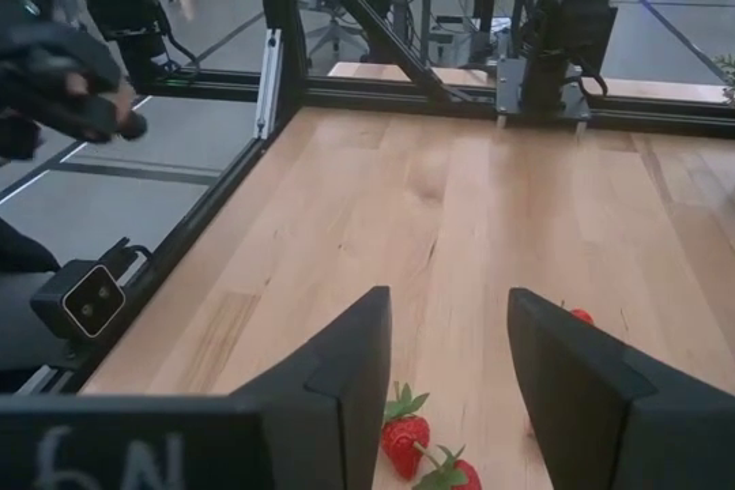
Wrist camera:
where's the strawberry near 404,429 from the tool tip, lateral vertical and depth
Left 9 mm, down 142 mm, forward 113 mm.
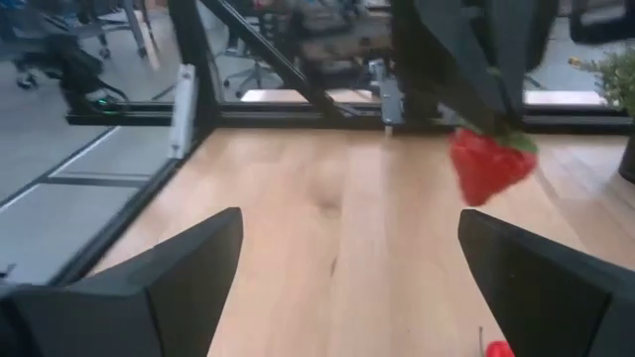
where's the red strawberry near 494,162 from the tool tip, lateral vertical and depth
Right 57 mm, up 18 mm, forward 21 mm.
